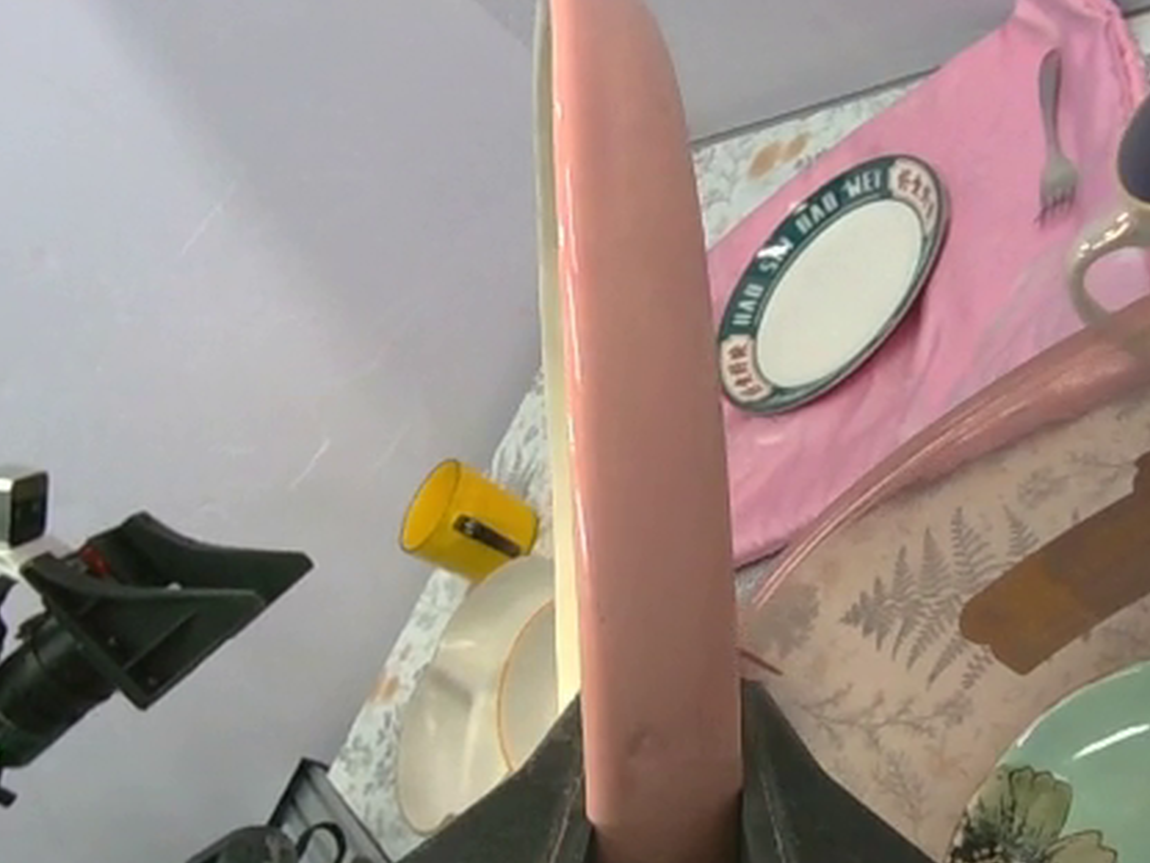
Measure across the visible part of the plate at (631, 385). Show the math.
Physical span ≈ 1.4 cm
Edges: (572, 581), (732, 571)
Span in pixels = sqrt((732 - 572)^2 + (581 - 571)^2) = 160 px
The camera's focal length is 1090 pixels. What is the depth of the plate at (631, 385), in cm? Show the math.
Depth = focal length * physical span / span in pixels = 1090 * 1.4 / 160 = 9.5 cm
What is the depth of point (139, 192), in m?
0.930
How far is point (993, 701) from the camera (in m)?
0.495
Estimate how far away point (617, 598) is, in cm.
9.4
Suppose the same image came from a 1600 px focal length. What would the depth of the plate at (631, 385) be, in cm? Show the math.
Depth = focal length * physical span / span in pixels = 1600 * 1.4 / 160 = 14.0 cm
